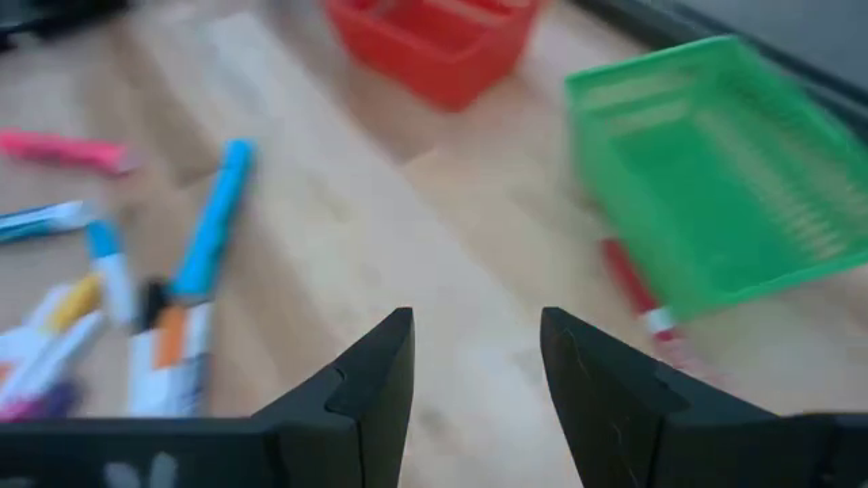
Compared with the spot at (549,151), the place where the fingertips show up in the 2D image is lower.
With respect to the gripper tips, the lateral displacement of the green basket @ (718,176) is 17 cm right.
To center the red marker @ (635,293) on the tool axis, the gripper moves 10 cm right and 5 cm down.
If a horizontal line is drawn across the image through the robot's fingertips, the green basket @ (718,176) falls above it.
